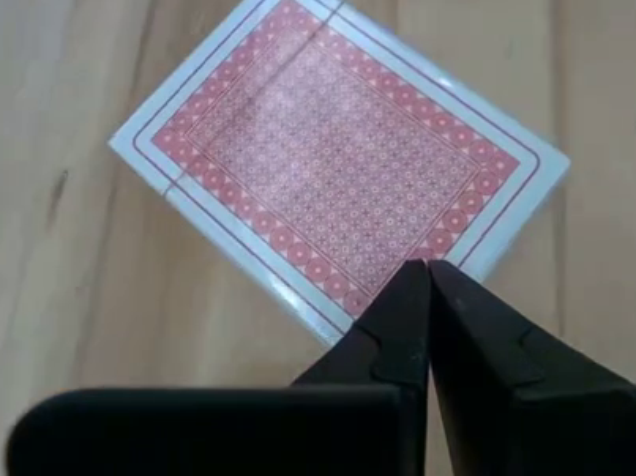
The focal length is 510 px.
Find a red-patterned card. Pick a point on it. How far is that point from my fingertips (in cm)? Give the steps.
Where the fingertips would meet: at (432, 286), depth ≈ 11.0 cm
Red-patterned card: at (338, 163), depth ≈ 13.2 cm
Forward = object depth − fingertip depth = 13.2 − 11.0 = 2.2 cm
Right of the fingertips ≈ -2.2 cm
Down from the fingertips ≈ -2.8 cm
Total distance = √(forward² + right² + down²) = √(2.2² + (-2.2)² + (-2.8)²) = 4.2 cm
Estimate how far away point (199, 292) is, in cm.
12.8
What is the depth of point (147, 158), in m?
0.14
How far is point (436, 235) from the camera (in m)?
0.12
